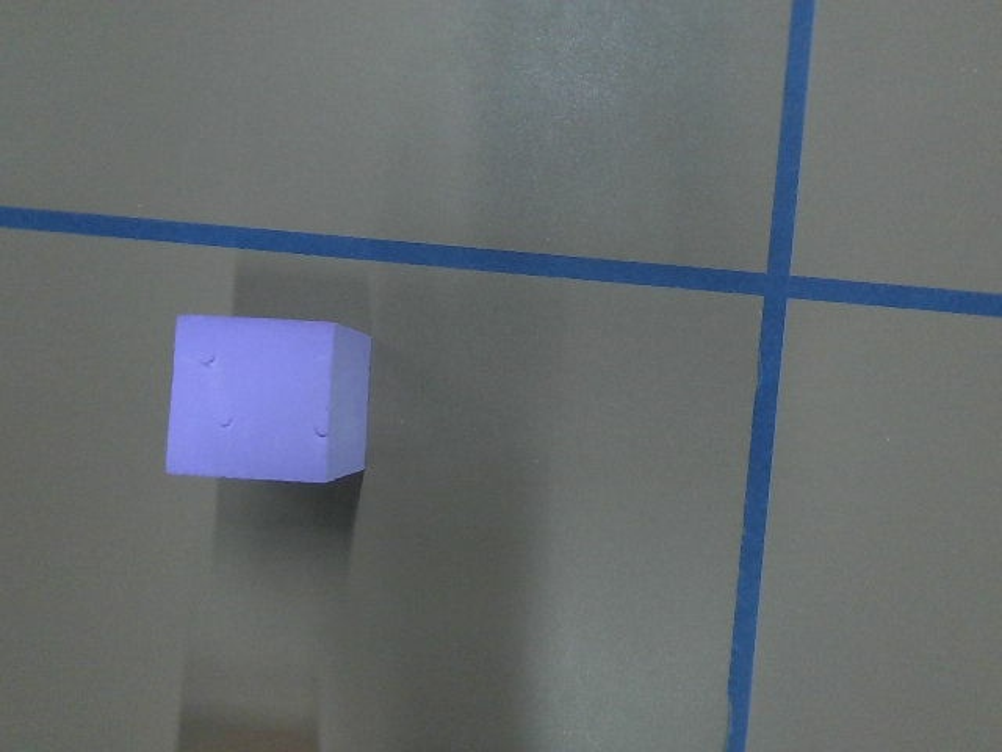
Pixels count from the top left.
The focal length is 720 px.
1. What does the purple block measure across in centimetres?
7.9
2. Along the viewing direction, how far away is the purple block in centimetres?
27.1
